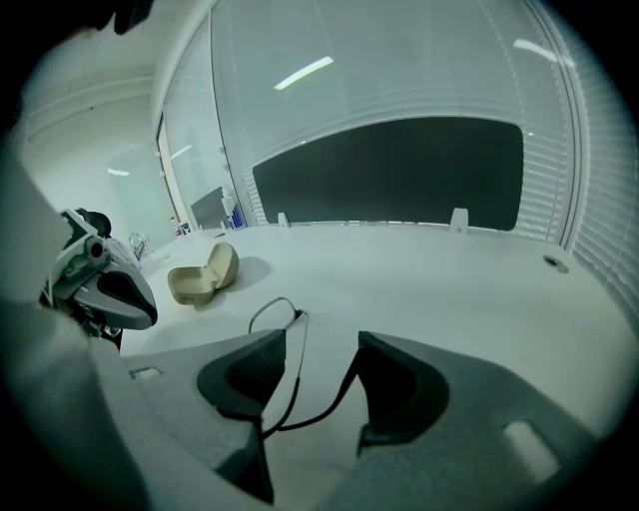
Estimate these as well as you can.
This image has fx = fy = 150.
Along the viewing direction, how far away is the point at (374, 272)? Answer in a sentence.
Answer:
The distance from the camera to the point at (374, 272) comes out to 0.221 m.
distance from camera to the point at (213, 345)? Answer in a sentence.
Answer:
The depth at the point at (213, 345) is 0.065 m.
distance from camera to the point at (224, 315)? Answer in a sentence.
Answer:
The camera is separated from the point at (224, 315) by 0.192 m.
